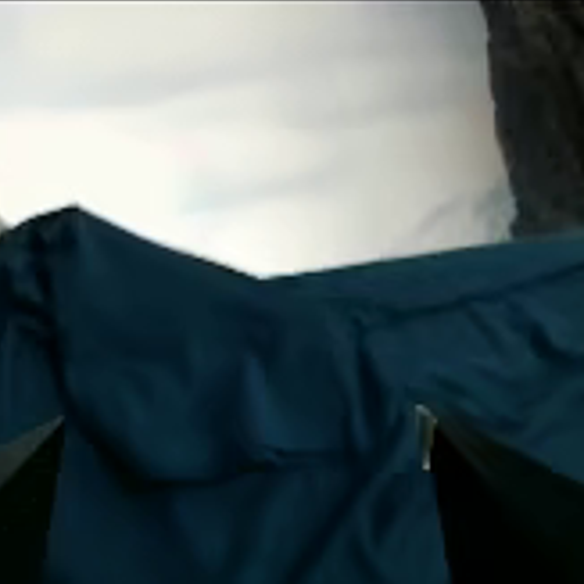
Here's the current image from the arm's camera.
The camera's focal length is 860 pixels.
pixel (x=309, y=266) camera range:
519 mm
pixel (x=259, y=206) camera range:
519 mm
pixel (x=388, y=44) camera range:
615 mm
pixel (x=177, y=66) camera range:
531 mm
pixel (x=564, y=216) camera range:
612 mm
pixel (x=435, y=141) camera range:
600 mm
